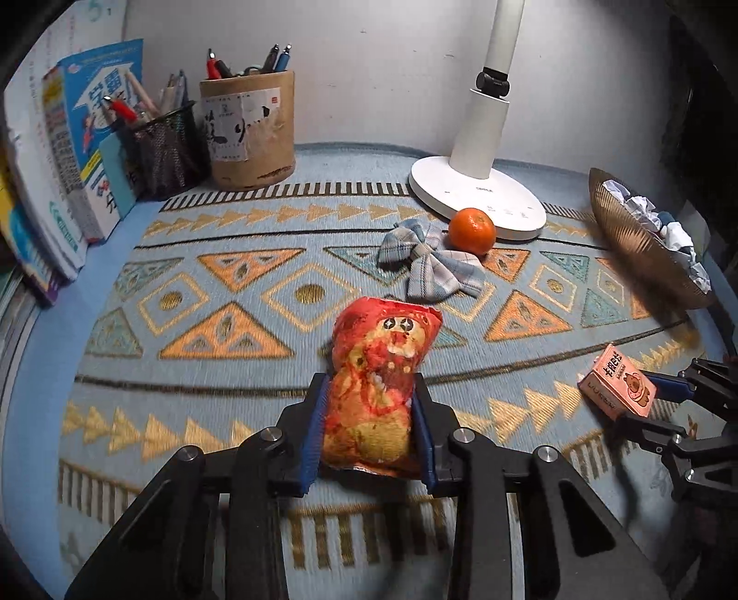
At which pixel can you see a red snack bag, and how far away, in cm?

(380, 369), 10.6 centimetres

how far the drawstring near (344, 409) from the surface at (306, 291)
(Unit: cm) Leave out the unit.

Not in this picture

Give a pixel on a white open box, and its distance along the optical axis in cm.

White open box not found

